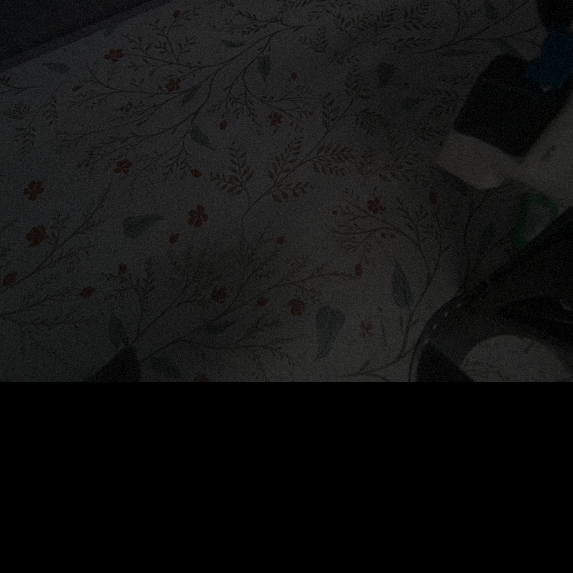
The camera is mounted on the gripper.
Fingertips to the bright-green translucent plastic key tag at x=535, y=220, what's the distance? Distance from the fingertips to the bright-green translucent plastic key tag at x=535, y=220: 23.5 centimetres.
